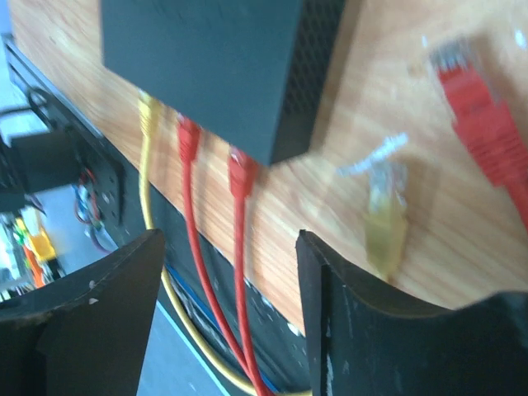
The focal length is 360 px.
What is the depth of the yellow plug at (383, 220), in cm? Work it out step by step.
Actual size ≈ 1.6 cm
Edge pixels: (365, 219), (406, 222)
Apparent size = √((406 − 365)² + (222 − 219)²) = 41 px
Distance = focal length × actual size / apparent size = 360 × 1.6 / 41 = 14.0 cm
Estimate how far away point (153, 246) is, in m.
0.13
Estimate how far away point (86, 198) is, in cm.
40.4
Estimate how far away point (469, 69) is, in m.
0.10
